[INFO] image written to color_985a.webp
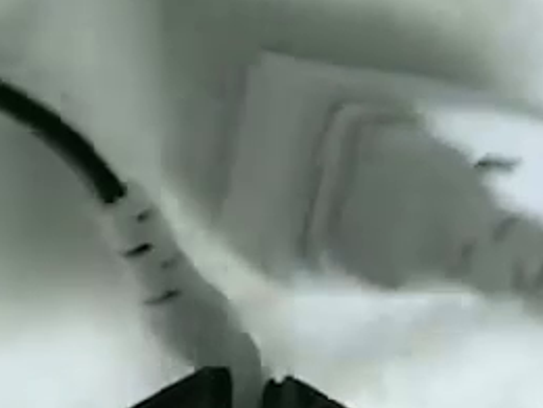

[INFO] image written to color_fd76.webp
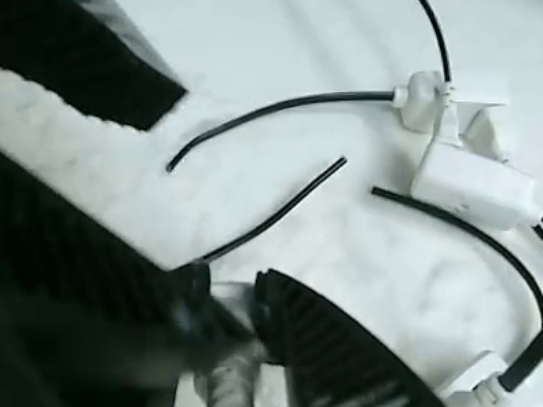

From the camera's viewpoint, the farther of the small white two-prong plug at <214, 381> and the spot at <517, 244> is the spot at <517, 244>.
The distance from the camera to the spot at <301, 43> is 36.3 cm.
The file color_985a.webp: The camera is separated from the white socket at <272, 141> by 12.9 cm.
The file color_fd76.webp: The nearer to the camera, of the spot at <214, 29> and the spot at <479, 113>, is the spot at <479, 113>.
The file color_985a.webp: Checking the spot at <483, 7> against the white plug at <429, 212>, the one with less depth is the white plug at <429, 212>.
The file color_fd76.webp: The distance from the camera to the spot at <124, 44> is 9.1 cm.
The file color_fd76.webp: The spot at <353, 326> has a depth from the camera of 11.2 cm.
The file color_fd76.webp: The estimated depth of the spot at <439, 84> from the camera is 31.7 cm.
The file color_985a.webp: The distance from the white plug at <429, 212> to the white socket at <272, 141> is 3.0 cm.
